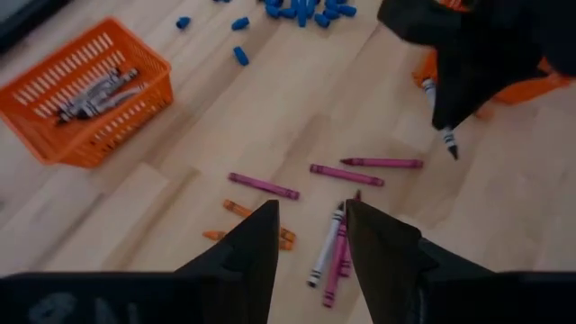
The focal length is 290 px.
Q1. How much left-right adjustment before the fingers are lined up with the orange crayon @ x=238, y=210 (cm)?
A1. Left by 6.4cm

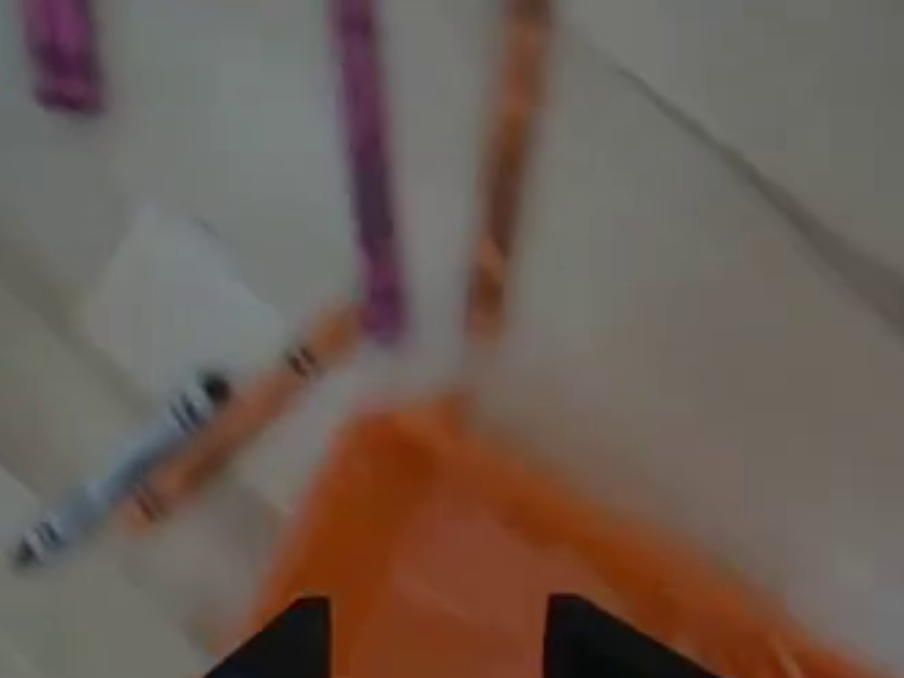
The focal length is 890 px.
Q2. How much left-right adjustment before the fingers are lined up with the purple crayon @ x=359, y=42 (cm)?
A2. Left by 1.0cm

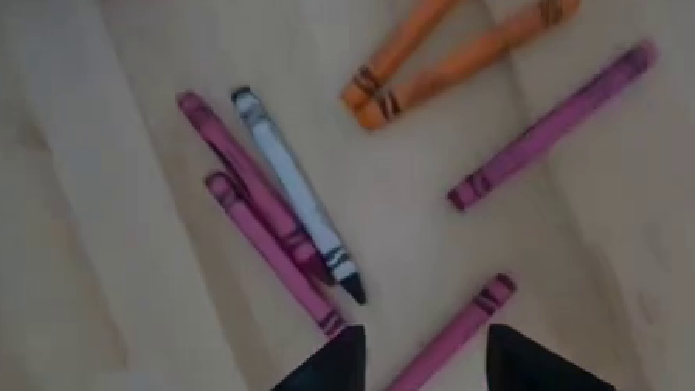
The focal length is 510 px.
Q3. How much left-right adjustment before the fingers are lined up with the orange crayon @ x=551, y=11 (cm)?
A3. Right by 4.6cm

